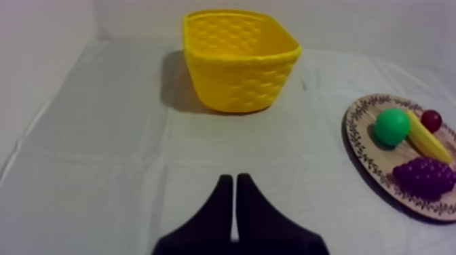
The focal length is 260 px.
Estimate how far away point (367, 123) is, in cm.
44.3
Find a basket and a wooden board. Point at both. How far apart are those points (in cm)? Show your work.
Basket: pixel (235, 70), depth ~ 37.9 cm
Wooden board: pixel (378, 158), depth ~ 38.1 cm
Difference in the image plane ~ 27.4 cm
Depth difference = 38.1 - 37.9 = 0.2 cm
Straight-line distance = sqrt(difference in the image plane**2 + depth difference**2) = sqrt(27.4**2 + 0.2**2) = 27.4 cm
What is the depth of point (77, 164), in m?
0.347
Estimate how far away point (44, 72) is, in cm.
44.1
